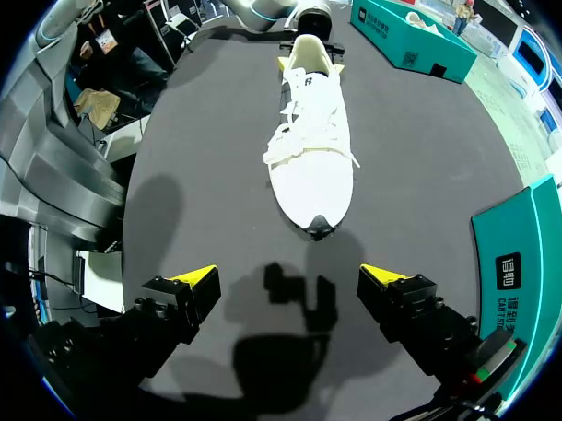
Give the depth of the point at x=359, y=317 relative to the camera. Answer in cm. 20.5 cm.
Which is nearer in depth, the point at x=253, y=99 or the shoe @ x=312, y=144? The shoe @ x=312, y=144.
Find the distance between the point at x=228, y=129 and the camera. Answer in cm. 30.6 cm.
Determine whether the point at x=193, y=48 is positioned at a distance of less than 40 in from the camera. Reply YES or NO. YES.
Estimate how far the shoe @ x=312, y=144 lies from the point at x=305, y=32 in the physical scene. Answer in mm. 294 mm.
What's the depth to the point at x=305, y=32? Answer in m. 0.269 m.
